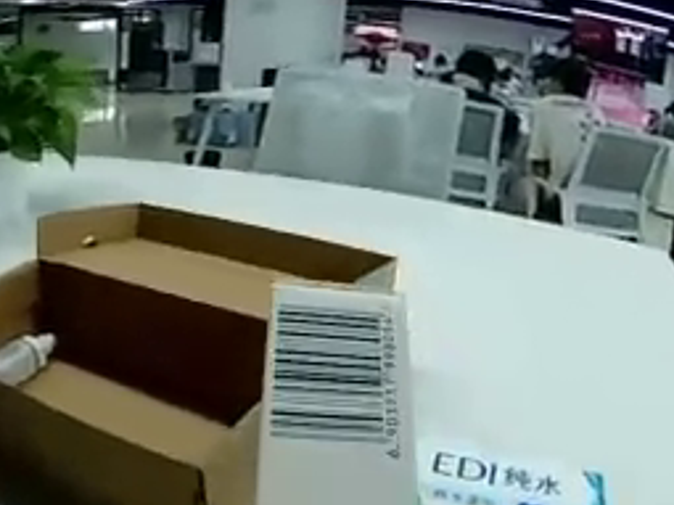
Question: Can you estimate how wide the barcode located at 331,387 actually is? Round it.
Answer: Something like 2 centimetres.

